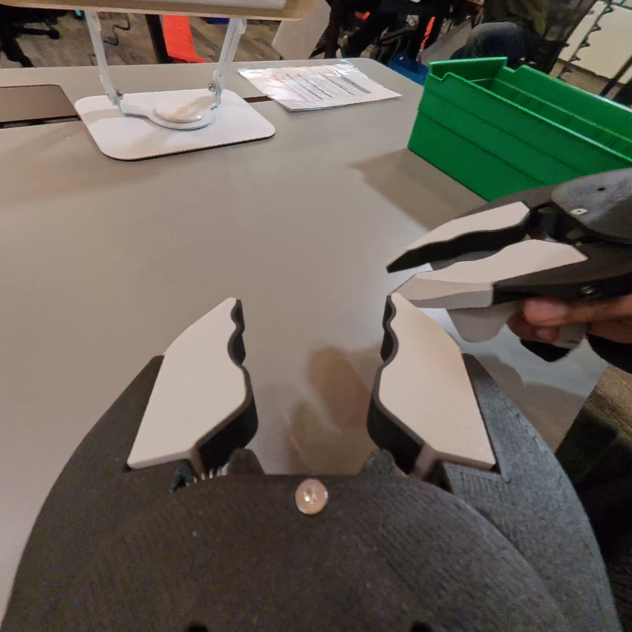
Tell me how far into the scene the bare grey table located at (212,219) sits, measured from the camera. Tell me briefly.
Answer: Around 0.3 m.
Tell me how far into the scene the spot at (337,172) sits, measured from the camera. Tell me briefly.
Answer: Around 0.4 m.
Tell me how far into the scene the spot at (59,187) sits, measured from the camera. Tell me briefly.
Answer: Around 0.3 m.
